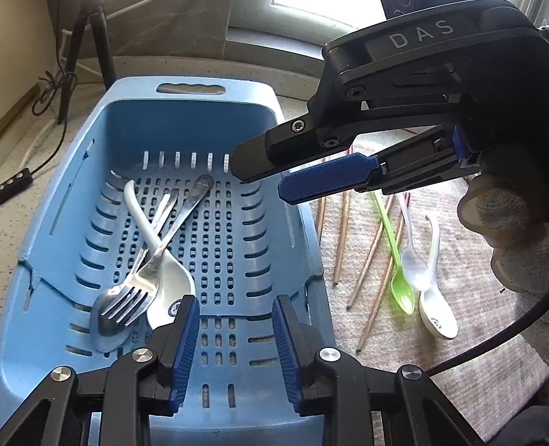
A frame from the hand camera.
* **distance from camera to the blue basket near (x=286, y=220):** 20 centimeters
* **the surface at (x=214, y=38) compared to the fork near (x=151, y=265), nearer:** the fork near (x=151, y=265)
* **further back: the surface at (x=50, y=196) or the surface at (x=402, y=328):** the surface at (x=402, y=328)
* **the surface at (x=87, y=160) depth value:** 19 centimeters
* **closer to camera (the surface at (x=161, y=441) vs the surface at (x=237, y=184)):** the surface at (x=161, y=441)
* **depth at the surface at (x=310, y=366):** 7 centimeters
